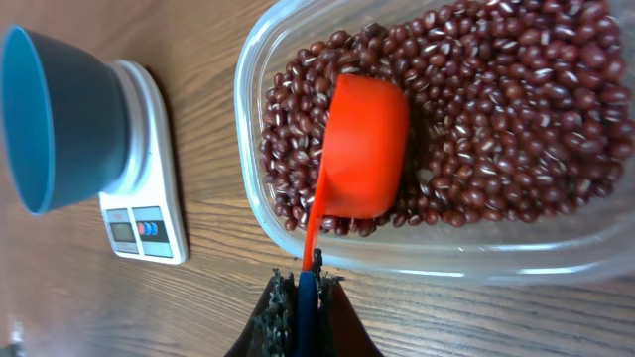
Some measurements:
Tell me how far into the scene the point at x=288, y=177 sits, measured from the camera. (in inches) -> 6.1 in, roughly.
Tell me how far into the scene the point at x=164, y=277 sits, measured from the camera. (in inches) -> 14.5 in, roughly.
Tell me how far into the scene the point at x=386, y=334 sits, measured from the camera. (in inches) -> 8.1 in, roughly.
Tell me how far into the scene the point at x=435, y=288 sits, measured from the camera. (in inches) -> 7.2 in, roughly.
Tell me how far into the scene the point at x=570, y=329 sits, measured from the camera. (in inches) -> 5.8 in, roughly.
Tell me how far into the scene the point at x=459, y=322 sits, measured from the camera. (in inches) -> 7.0 in, roughly.
Estimate the distance from the camera to the point at x=129, y=263. (in inches) -> Approximately 16.6 in.
